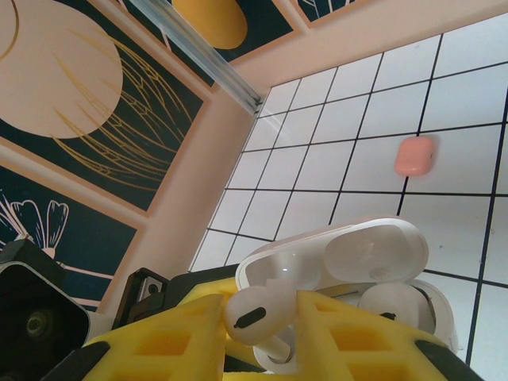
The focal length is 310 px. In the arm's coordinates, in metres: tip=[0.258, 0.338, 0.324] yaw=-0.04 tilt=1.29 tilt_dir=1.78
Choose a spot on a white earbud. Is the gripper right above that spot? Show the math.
White earbud: at (255, 311)
Spot straight below the gripper: (260, 309)
Gap right in the picture ≈ 0.005 m
Gap up in the picture ≈ -0.005 m
Picture right, in the arm's axes = (cos(yaw), sin(yaw)) = (cos(-0.04), sin(-0.04)) = (0.999, -0.040)
Picture up, in the arm's axes = (-sin(yaw), cos(yaw)) = (0.040, 0.999)
Move = gap right × picture right + gap up × picture up = 0.005 × (0.999, -0.040) + (-0.005) × (0.040, 0.999) = (0.005, -0.005) m
Target = tip + move = (0.258, 0.338) + (0.005, -0.005) = (0.263, 0.333) m
Length of the move = √(0.005² + (-0.005)²) = 0.007 m
Lined up (within 0.02 m)? 0.007 < 0.02, so yes
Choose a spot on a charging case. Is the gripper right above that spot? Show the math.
Charging case: at (373, 274)
Spot straight below the gripper: (260, 309)
Gap right in the picture ≈ 0.030 m
Gap up in the picture ≈ 0.008 m
Picture right, in the arm's axes = (cos(yaw), sin(yaw)) = (cos(-0.04), sin(-0.04)) = (0.999, -0.040)
Picture up, in the arm's axes = (-sin(yaw), cos(yaw)) = (0.040, 0.999)
Move = gap right × picture right + gap up × picture up = 0.030 × (0.999, -0.040) + 0.008 × (0.040, 0.999) = (0.030, 0.007) m
Target = tip + move = (0.258, 0.338) + (0.030, 0.007) = (0.288, 0.345) m
Length of the move = √(0.030² + 0.007²) = 0.031 m
Lined up (within 0.02 m)? 0.031 ≥ 0.02, so no
